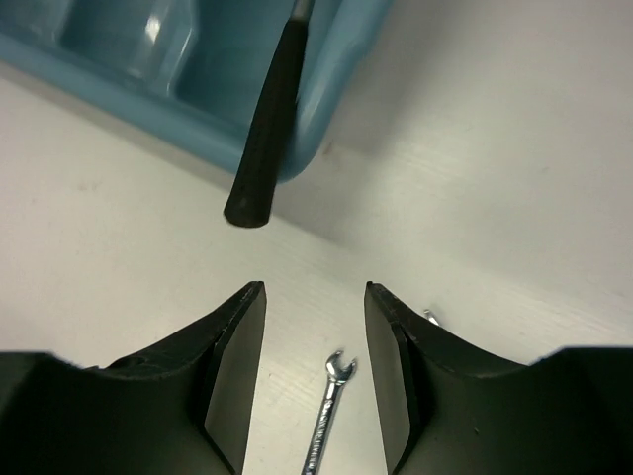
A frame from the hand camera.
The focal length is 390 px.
Q1. Does reaching the wrench mean moving the hand left or right?
A1. Right

